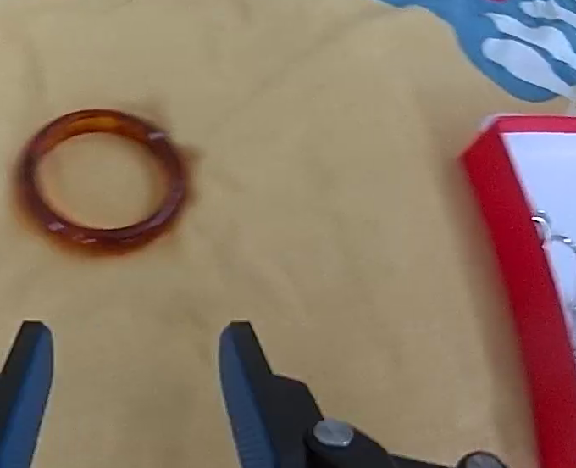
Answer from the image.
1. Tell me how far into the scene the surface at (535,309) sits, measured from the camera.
About 25.0 centimeters
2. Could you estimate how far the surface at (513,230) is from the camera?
About 26.3 centimeters
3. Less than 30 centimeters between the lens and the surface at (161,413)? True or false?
True
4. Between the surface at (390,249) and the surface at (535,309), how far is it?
About 8.7 centimeters
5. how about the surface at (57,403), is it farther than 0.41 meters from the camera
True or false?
False
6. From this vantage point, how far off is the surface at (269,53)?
About 28.7 centimeters
